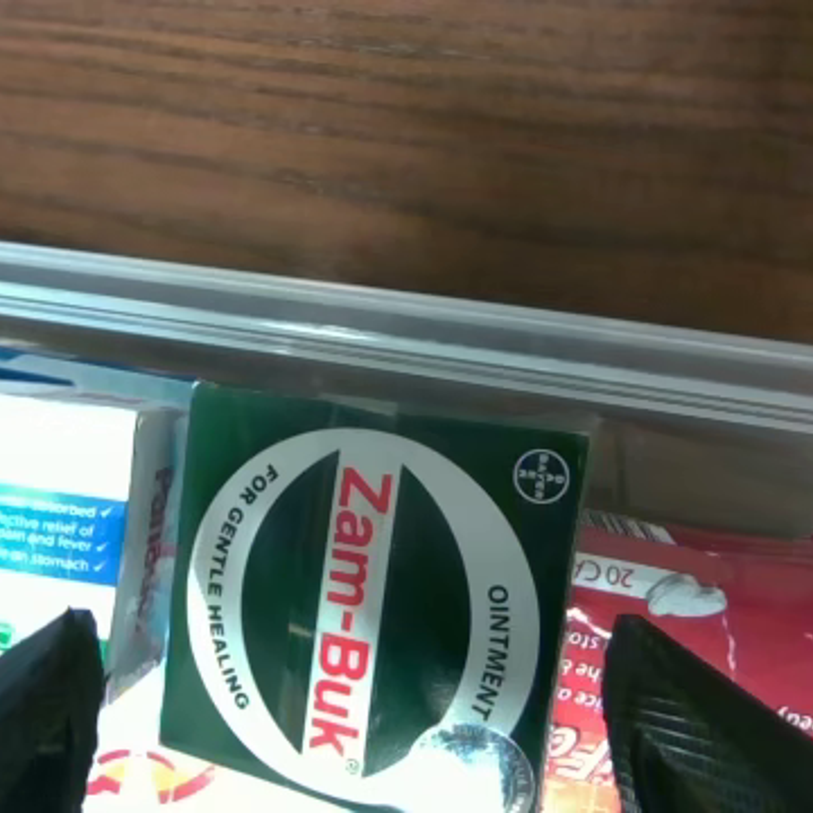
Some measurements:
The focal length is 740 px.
How far does the red ActiFast box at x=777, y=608 sit to either side of the jaws?
=> Right by 0.069 metres.
Along the approach direction, how far is the red ActiFast box past the fingertips?
=> 0.023 metres.
